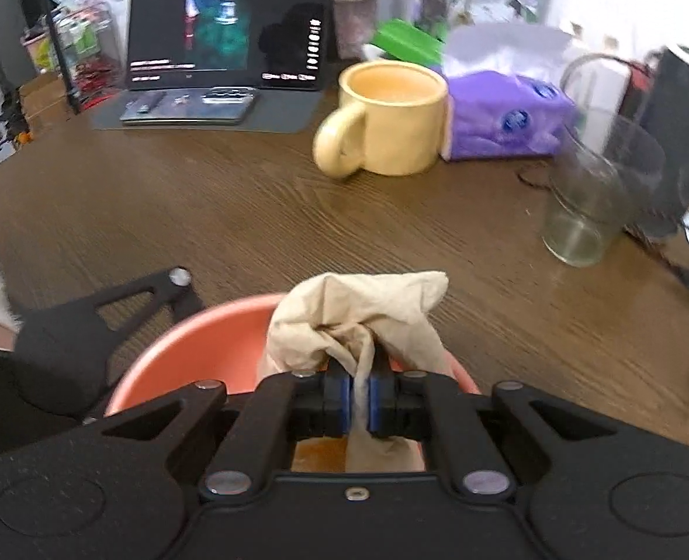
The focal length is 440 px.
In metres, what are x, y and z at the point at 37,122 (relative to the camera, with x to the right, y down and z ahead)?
(-1.334, -0.652, 1.447)

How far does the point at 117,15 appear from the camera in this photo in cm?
132.1

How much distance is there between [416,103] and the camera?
33.7cm

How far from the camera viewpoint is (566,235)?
0.309 meters

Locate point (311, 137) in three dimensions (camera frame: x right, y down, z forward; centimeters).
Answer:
(-3.5, -14.7, 43.6)

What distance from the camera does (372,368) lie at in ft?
0.375

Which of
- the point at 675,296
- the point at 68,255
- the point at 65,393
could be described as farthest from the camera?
the point at 68,255

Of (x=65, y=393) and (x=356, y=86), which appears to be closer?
(x=65, y=393)

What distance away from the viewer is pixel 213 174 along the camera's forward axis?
0.401m

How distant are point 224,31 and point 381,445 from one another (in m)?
0.540

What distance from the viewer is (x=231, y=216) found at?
1.190 ft

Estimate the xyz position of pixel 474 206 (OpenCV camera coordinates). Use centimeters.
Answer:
(11.5, -6.5, 36.9)

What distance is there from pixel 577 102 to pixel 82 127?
606 millimetres

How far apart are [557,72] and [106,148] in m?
0.513

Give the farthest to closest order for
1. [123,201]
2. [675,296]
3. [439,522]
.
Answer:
[123,201]
[675,296]
[439,522]

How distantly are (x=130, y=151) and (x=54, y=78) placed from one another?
5.277 feet

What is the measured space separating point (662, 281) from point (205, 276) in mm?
383

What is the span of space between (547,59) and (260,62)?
0.340 metres

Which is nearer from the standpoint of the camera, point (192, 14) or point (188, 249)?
point (188, 249)

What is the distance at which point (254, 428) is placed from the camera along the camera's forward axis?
2.87 inches

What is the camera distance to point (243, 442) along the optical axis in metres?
0.068

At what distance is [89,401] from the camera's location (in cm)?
14.6
